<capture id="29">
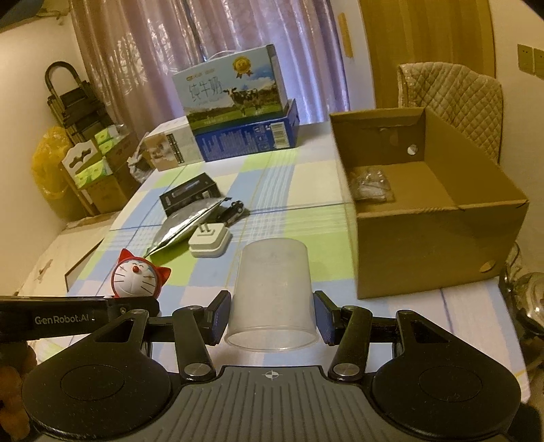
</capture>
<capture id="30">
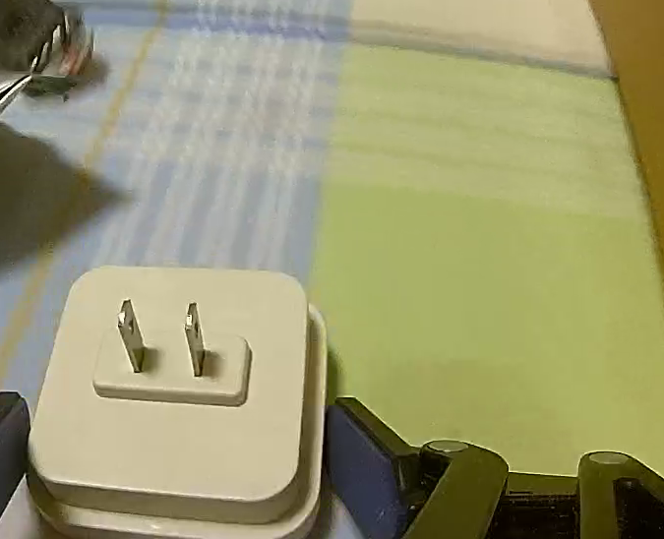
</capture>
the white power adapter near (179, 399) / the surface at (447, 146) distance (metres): 0.147
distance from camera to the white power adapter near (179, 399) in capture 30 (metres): 0.126
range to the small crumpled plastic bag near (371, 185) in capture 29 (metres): 0.429
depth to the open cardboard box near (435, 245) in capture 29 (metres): 0.224
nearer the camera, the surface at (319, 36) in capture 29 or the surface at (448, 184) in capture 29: surface at (448, 184) in capture 29
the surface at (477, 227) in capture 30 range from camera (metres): 0.222
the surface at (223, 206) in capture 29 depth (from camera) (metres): 0.531
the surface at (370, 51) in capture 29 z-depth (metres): 0.590
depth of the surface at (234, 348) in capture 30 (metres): 0.133
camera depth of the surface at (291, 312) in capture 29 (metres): 0.120
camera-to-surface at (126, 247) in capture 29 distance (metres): 0.520
